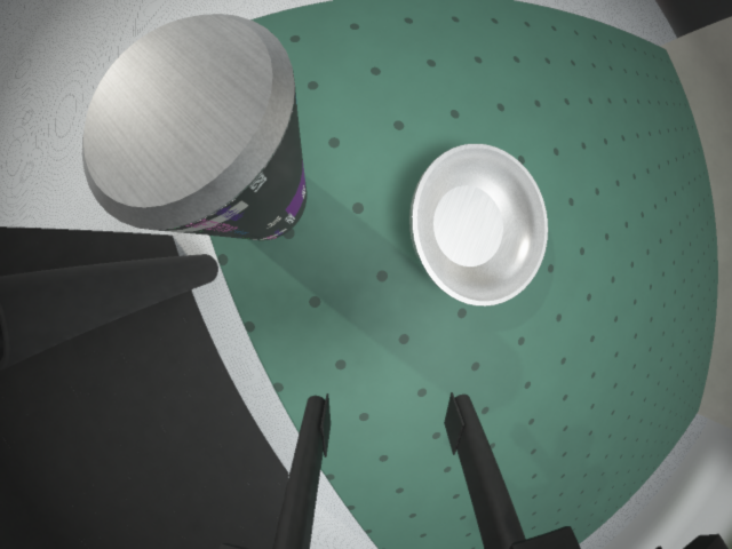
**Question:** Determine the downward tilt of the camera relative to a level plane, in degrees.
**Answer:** 79

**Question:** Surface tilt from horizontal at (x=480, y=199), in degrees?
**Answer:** 0

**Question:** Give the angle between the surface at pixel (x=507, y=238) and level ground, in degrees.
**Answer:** 24

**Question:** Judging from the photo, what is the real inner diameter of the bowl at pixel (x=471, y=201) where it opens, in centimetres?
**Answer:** 9.6

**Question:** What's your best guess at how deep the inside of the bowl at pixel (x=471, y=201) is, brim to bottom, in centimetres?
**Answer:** 2.4

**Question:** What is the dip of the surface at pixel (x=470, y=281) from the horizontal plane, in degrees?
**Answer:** 35

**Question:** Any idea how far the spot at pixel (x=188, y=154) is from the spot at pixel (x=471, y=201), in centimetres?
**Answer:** 18.5

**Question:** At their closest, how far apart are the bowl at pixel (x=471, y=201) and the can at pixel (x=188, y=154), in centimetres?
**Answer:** 5.9

